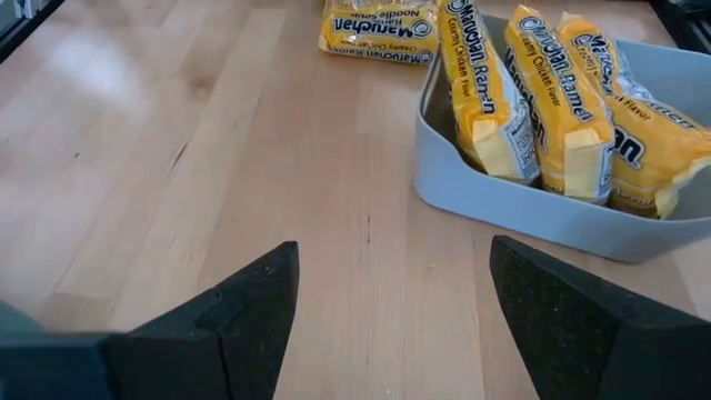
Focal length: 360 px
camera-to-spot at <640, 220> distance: 20.8 centimetres.
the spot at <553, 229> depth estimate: 24.7 centimetres.
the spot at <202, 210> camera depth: 27.6 centimetres.
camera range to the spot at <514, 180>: 23.0 centimetres.
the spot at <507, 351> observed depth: 22.0 centimetres.
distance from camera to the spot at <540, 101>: 21.6 centimetres.
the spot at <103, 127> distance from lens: 32.5 centimetres.
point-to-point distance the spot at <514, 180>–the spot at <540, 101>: 5.0 centimetres.
